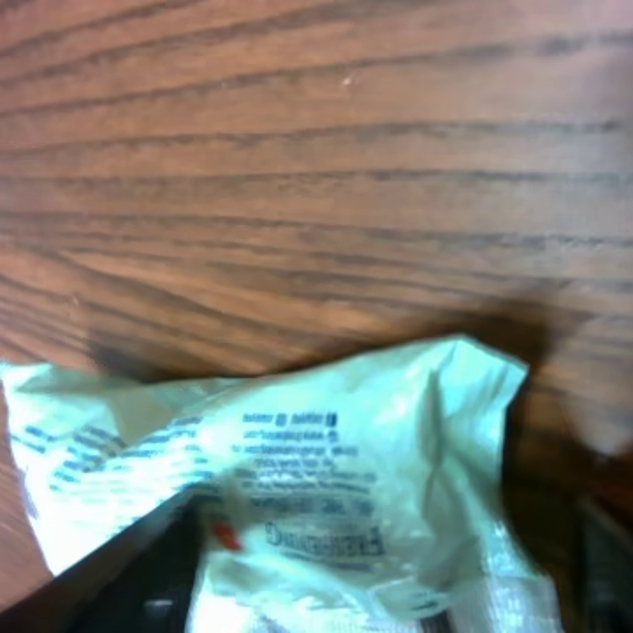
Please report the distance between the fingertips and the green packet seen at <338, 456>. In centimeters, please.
1.4 cm
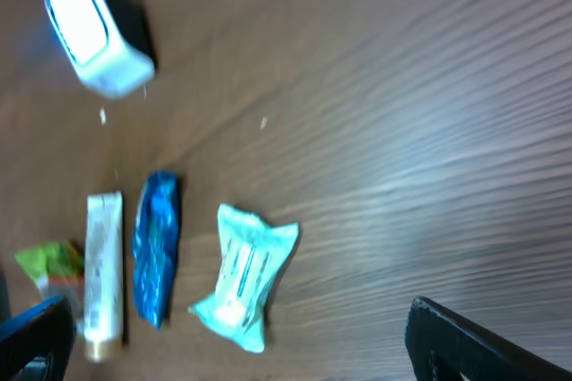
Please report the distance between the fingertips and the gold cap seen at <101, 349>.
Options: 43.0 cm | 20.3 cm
43.0 cm
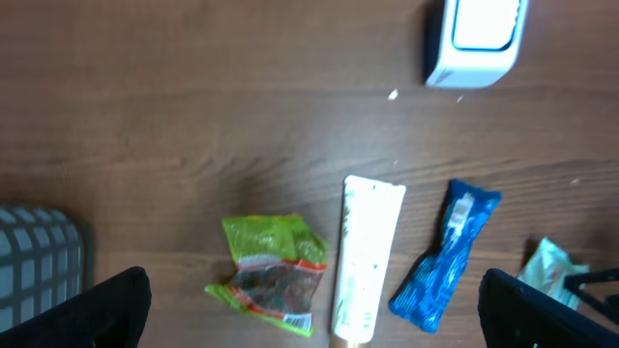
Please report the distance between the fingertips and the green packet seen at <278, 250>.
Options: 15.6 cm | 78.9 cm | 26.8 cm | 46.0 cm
26.8 cm
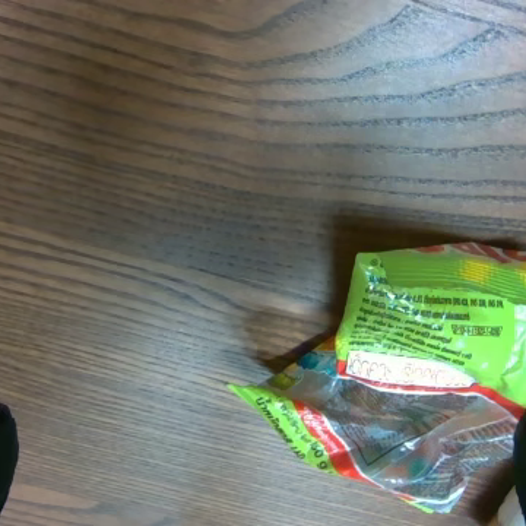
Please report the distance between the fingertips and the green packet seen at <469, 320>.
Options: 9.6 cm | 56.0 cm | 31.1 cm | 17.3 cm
9.6 cm
